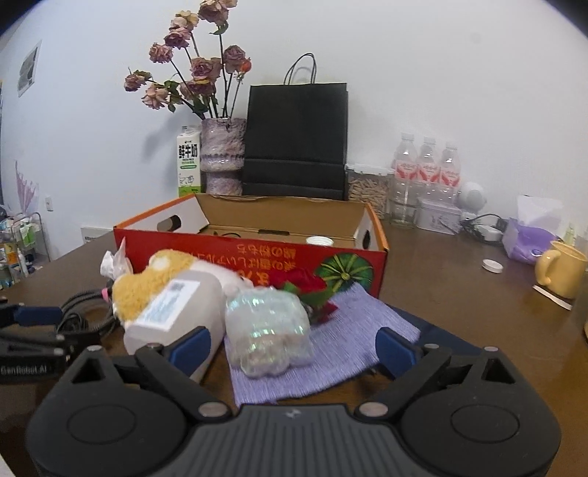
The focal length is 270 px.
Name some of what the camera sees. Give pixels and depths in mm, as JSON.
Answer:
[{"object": "glittery pouch", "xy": [268, 330], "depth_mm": 167}]

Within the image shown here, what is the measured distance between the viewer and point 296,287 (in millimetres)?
198

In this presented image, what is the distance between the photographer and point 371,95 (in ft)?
2.00

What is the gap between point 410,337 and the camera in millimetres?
185

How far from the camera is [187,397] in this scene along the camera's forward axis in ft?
0.19

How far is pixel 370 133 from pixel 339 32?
32.4 cm

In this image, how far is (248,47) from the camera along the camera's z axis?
61.8 centimetres

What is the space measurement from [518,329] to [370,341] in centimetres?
22.0

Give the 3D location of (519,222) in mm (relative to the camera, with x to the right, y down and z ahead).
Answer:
(492, -92, 441)

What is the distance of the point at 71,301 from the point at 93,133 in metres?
1.09

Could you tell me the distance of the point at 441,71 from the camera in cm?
52.3

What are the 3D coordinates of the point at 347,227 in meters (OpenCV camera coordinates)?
(0.094, -0.066, 0.474)

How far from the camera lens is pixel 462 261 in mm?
424

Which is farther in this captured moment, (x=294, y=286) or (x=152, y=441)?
(x=294, y=286)

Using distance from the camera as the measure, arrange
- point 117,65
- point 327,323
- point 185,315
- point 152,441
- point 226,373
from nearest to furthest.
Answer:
point 152,441
point 185,315
point 226,373
point 327,323
point 117,65

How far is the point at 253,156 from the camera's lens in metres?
0.65

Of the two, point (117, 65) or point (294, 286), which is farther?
point (117, 65)

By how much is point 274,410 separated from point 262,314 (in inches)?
4.75
